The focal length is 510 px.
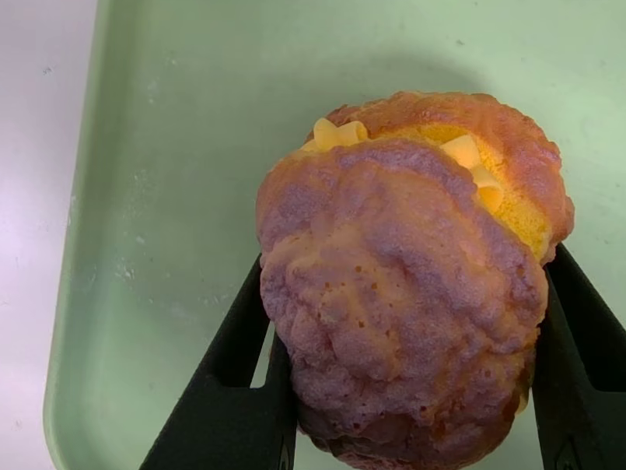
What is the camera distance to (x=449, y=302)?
0.079 meters

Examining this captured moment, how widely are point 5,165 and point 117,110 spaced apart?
0.037 m

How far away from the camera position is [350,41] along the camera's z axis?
0.126 m

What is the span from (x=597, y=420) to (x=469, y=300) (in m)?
0.027

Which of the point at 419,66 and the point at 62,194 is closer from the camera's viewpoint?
the point at 419,66

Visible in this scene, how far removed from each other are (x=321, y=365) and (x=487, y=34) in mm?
89

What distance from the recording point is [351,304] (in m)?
0.081

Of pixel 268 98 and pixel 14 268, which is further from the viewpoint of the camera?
pixel 14 268

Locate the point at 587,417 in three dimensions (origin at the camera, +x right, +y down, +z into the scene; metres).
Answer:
(0.042, 0.028, 0.073)

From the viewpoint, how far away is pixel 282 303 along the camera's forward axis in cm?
8.9

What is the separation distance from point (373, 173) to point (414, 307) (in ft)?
0.079

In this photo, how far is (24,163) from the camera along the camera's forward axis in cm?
14.6

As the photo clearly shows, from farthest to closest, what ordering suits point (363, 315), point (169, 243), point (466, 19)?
point (169, 243) > point (466, 19) > point (363, 315)

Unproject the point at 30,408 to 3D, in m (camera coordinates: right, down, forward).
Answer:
(-0.085, 0.053, 0.159)

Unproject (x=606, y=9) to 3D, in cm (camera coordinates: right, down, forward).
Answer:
(7.0, -5.4, 11.5)

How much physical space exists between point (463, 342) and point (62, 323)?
116mm

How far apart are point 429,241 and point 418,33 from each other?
0.067 meters

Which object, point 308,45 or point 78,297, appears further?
point 78,297

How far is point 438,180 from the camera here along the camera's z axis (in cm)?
8.5

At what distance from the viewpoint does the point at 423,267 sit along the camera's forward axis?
0.079 meters

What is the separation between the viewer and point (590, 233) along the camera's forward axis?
0.406ft

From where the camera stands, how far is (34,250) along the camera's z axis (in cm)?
15.0

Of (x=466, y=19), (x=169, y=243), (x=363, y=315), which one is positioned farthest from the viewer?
(x=169, y=243)
